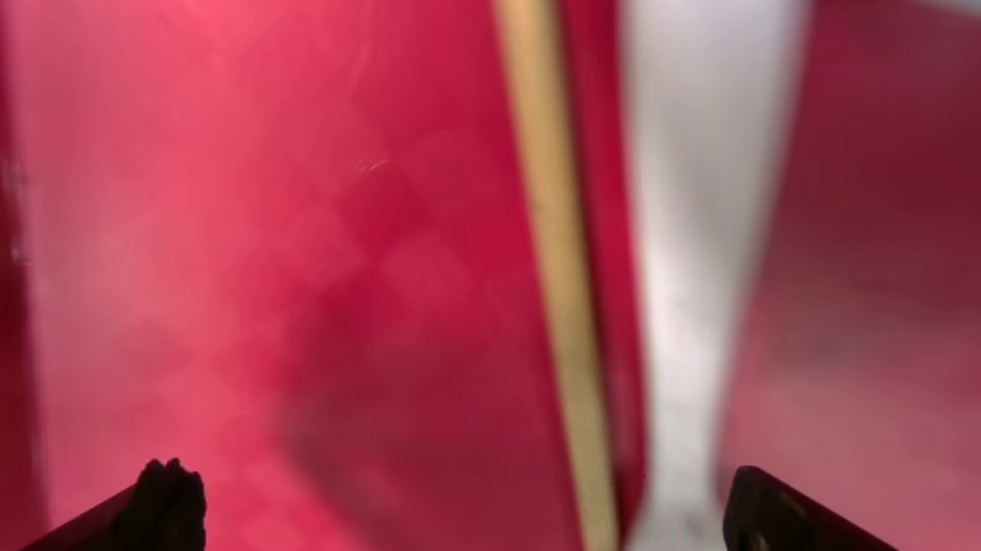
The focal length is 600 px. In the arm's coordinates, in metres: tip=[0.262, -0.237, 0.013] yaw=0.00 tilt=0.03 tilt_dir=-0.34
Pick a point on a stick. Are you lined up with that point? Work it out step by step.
Stick: pixel (542, 230)
Where the gripper would land: (456, 419)
Gap right in the picture ≈ 0.013 m
Gap up in the picture ≈ 0.039 m
Picture right, in the arm's axes = (cos(yaw), sin(yaw)) = (cos(0.00), sin(0.00)) = (1.000, 0.000)
Picture up, in the arm's axes = (-sin(yaw), cos(yaw)) = (0.000, 1.000)
Move = gap right × picture right + gap up × picture up = 0.013 × (1.000, 0.000) + 0.039 × (0.000, 1.000) = (0.013, 0.039) m
New position = tip + move = (0.262, -0.237) + (0.013, 0.039) = (0.275, -0.198) m
Length of the move = √(0.013² + 0.039²) = 0.041 m
Lined up (within 0.02 m)? 0.041 ≥ 0.02, so no
